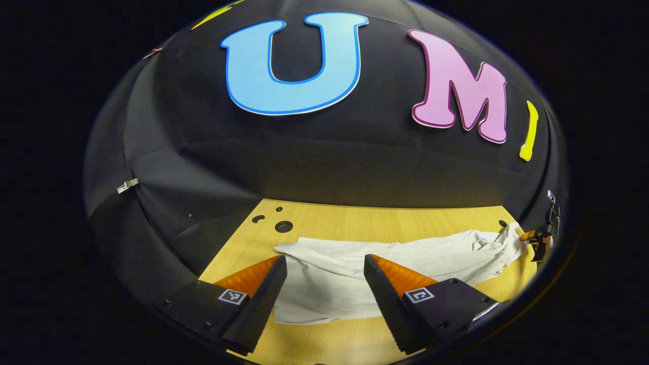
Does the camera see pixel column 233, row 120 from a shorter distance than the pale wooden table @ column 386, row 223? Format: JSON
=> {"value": true}
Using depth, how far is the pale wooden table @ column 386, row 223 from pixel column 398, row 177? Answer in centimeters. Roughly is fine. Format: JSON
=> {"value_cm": 17}
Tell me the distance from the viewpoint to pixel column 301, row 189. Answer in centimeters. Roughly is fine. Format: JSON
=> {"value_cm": 51}
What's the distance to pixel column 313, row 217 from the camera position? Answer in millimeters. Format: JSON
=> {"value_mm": 509}
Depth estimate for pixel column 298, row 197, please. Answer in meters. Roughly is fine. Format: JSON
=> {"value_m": 0.54}
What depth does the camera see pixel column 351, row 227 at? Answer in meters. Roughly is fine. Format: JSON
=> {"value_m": 0.46}
